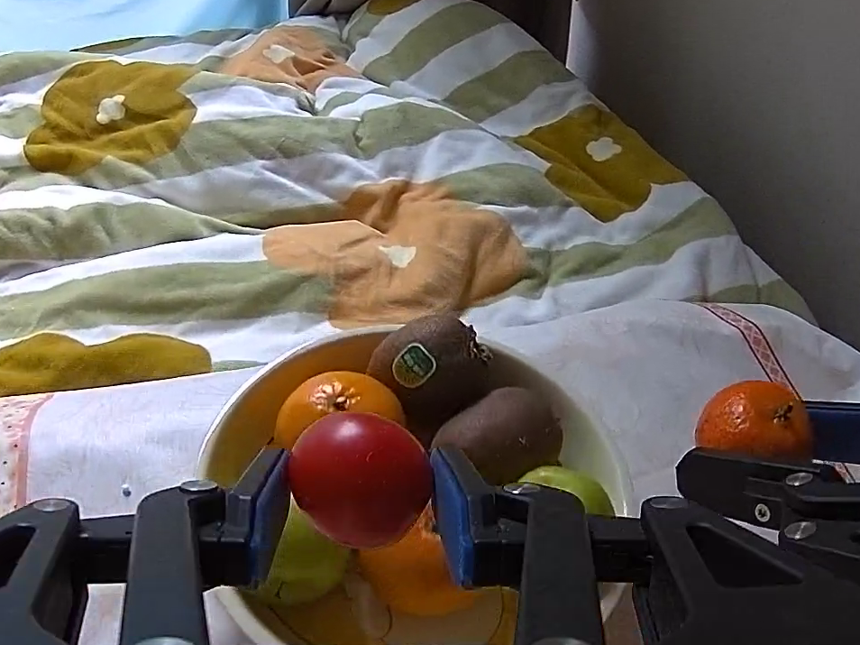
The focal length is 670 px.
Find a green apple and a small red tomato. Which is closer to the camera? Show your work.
Green apple: at (309, 565), depth ~ 24.7 cm
Small red tomato: at (360, 474), depth ~ 13.7 cm
Compare the depths: 13.7 < 24.7
Answer: small red tomato
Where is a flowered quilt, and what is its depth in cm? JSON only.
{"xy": [204, 202], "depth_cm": 77.6}
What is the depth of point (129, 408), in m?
0.359
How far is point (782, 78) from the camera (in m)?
0.828
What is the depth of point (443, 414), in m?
0.318
